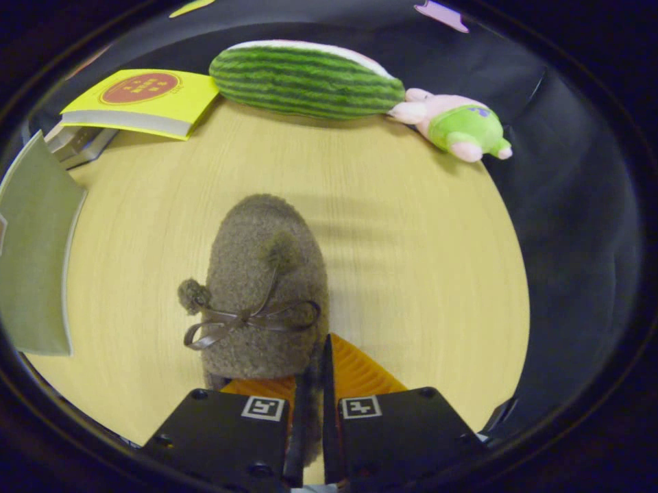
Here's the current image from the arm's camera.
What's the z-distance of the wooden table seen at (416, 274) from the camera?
21.2 centimeters
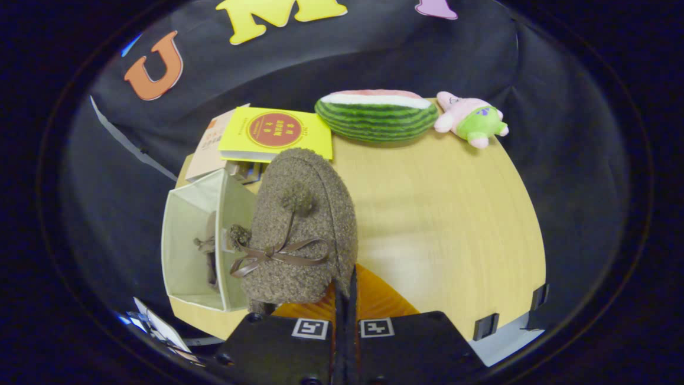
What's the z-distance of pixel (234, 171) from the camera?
40.1 centimeters
